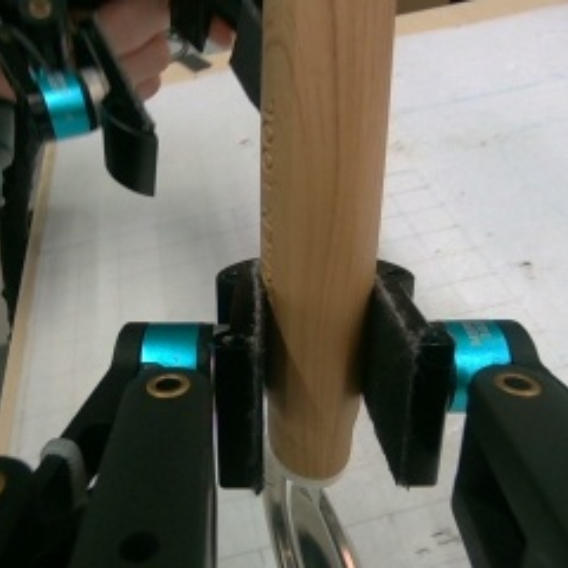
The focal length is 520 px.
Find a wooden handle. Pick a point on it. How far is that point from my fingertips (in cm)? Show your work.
Where the fingertips would meet: pixel (299, 313), depth ≈ 11.2 cm
Wooden handle: pixel (330, 36), depth ≈ 7.3 cm
Forward = object depth - fingertip depth = 7.3 - 11.2 = -3.9 cm
Right of the fingertips ≈ 0.1 cm
Down from the fingertips ≈ -4.2 cm
Straight-line distance = √(forward² + right² + down²) = √((-3.9)² + 0.1² + (-4.2)²) = 5.7 cm
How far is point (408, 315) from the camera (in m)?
0.080
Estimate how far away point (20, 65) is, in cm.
12.4
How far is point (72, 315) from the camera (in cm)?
27.6
